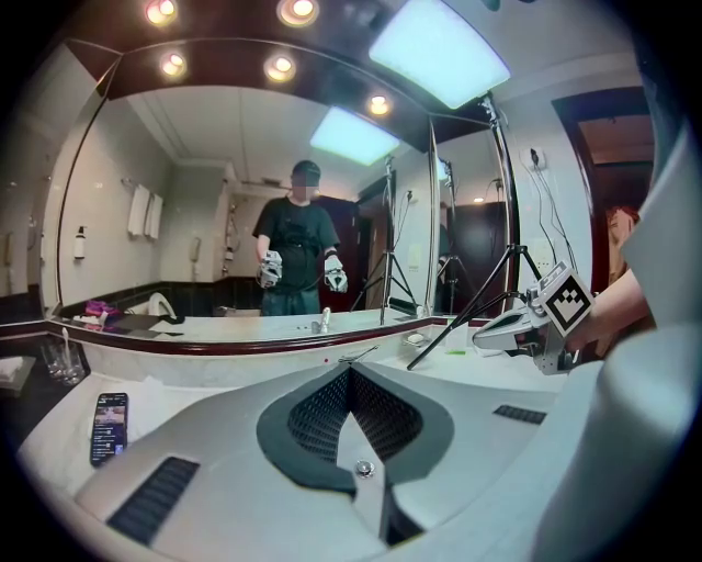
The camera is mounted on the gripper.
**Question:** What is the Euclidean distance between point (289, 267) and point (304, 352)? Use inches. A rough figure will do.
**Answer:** 28 inches

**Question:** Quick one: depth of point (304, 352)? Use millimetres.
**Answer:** 410 millimetres

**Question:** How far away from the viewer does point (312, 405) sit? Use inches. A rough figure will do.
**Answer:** 3 inches

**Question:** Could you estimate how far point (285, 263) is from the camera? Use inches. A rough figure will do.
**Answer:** 39 inches

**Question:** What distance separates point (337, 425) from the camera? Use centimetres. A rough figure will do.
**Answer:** 8 centimetres

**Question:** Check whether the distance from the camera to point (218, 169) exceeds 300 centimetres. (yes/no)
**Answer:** No

